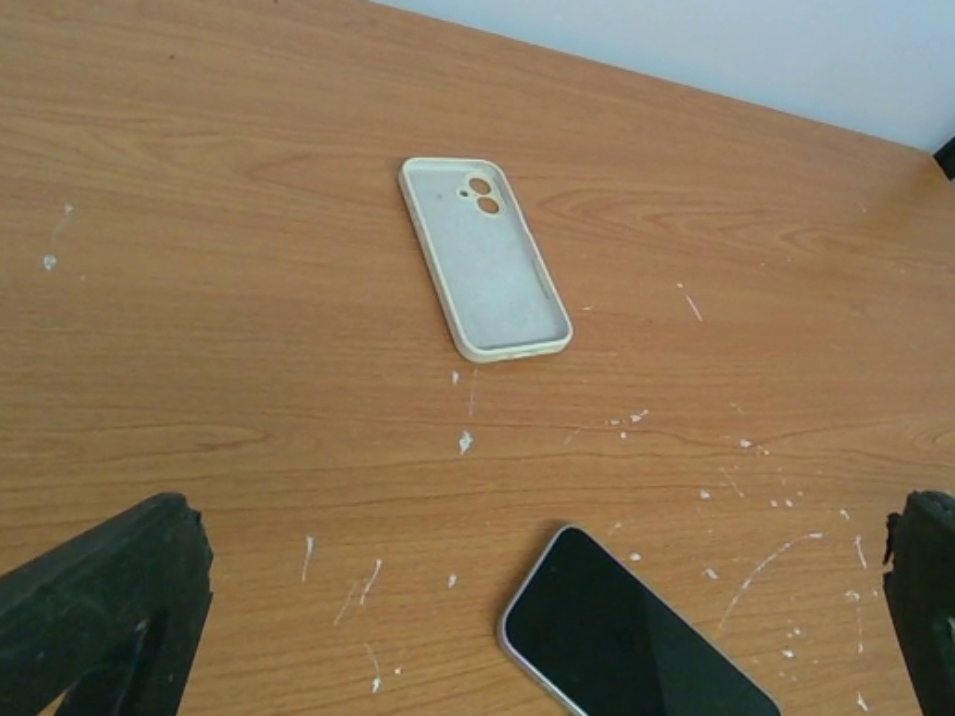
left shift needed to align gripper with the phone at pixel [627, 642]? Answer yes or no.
no

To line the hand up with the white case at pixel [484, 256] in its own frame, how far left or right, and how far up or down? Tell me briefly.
Shift 39 millimeters to the left and 112 millimeters down.

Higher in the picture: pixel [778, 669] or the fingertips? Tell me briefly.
In the picture, the fingertips appear higher than pixel [778, 669].

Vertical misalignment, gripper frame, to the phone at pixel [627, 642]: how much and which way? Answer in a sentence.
The vertical component of the phone at pixel [627, 642]'s offset from the gripper axis, in the wrist image, is 236 millimeters down.

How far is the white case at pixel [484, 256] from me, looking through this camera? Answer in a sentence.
Seen from the camera, the white case at pixel [484, 256] lies at a depth of 462 millimeters.

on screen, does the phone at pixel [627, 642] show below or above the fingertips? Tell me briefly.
The phone at pixel [627, 642] appears below the fingertips in the picture.

